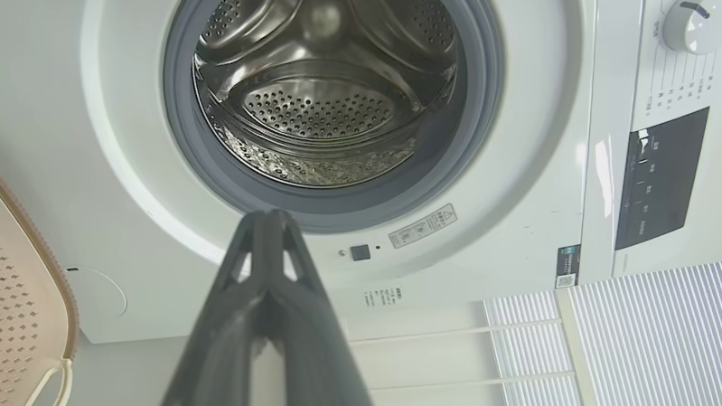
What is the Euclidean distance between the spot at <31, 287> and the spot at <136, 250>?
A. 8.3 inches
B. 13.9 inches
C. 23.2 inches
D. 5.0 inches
D
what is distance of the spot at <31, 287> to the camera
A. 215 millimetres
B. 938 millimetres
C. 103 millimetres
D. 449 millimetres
D
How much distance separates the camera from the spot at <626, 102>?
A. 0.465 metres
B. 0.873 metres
A
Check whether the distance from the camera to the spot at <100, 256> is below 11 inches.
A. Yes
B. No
B
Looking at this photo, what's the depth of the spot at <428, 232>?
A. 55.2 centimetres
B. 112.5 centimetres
A
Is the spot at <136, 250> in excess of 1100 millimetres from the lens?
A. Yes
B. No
B
